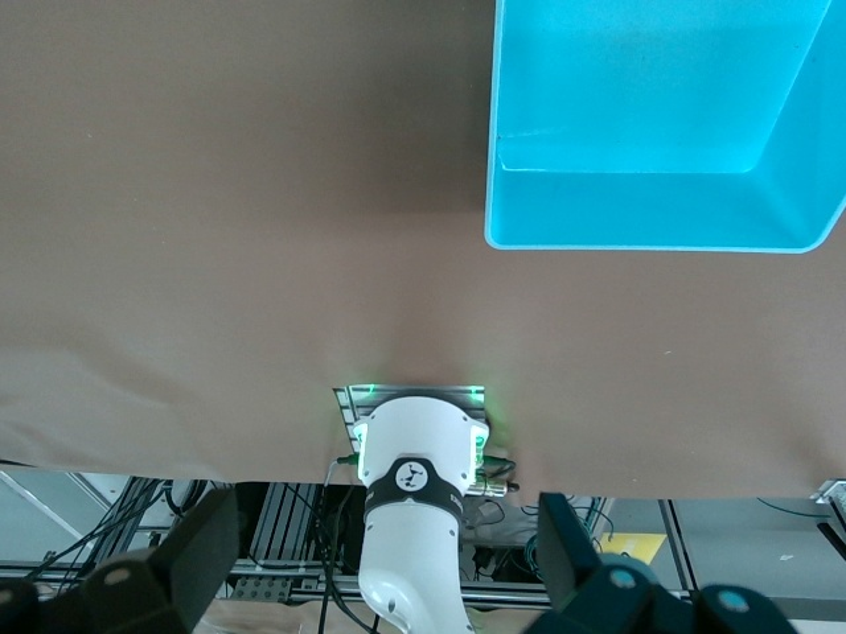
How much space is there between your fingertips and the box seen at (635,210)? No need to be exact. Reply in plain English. The gap from the gripper tips to the box seen at (635,210) is around 33 centimetres.
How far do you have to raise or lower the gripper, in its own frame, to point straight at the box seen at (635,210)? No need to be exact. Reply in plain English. The gripper's vertical error to the box seen at (635,210), expressed in its own frame, is 12 centimetres up.
